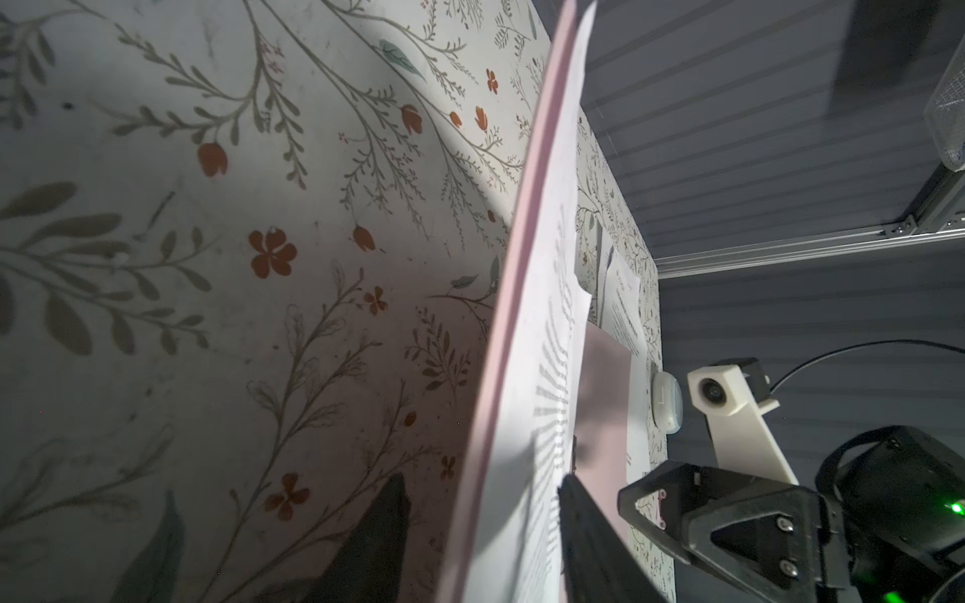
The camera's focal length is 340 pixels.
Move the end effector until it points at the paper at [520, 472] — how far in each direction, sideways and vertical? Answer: 0.4 in right, 0.5 in up
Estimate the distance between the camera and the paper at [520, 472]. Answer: Approx. 3.4 in
